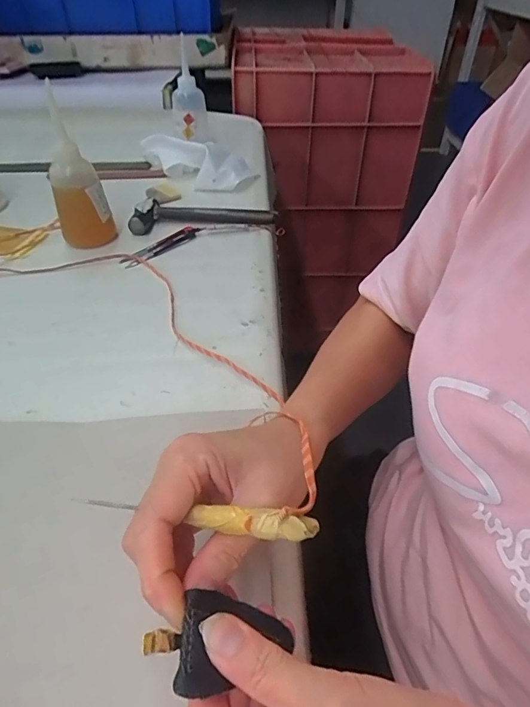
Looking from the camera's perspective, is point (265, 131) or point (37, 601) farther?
point (265, 131)

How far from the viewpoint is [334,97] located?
1088mm

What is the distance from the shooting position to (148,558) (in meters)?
0.20

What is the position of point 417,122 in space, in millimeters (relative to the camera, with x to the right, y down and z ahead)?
(368, -558, 1097)

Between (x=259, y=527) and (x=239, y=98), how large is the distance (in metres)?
1.07

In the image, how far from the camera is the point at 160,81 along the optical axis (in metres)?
1.04

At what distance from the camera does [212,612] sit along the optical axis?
19.8 cm

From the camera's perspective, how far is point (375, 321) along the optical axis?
37.7 cm

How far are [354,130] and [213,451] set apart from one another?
1095 mm

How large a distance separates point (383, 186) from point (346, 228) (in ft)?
0.65

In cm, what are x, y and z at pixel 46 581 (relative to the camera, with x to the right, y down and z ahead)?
(-13.2, 13.8, 27.5)

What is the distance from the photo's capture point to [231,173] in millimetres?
725

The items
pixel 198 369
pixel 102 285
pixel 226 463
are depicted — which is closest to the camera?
pixel 226 463

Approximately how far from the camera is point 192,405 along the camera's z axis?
1.229ft

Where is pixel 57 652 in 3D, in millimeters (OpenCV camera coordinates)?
(-113, 162, 247)

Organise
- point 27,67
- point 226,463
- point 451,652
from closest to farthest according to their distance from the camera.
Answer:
1. point 226,463
2. point 451,652
3. point 27,67

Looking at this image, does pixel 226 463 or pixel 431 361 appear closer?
pixel 226 463

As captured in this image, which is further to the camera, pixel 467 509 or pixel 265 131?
pixel 265 131

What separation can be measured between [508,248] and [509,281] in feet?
0.07

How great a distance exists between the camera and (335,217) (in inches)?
51.94

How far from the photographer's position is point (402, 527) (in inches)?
15.17

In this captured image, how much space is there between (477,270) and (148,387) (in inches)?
10.61

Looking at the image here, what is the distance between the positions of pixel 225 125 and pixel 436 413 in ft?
2.80
